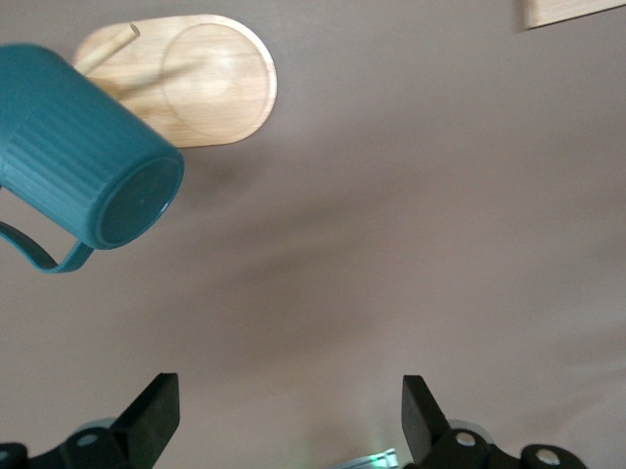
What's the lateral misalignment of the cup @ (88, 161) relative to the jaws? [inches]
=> Left: 4.2 inches
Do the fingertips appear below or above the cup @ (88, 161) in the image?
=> Below
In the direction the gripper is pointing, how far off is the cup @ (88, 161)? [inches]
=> About 1.4 inches
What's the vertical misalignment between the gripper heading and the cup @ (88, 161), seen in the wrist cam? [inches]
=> Up: 3.9 inches
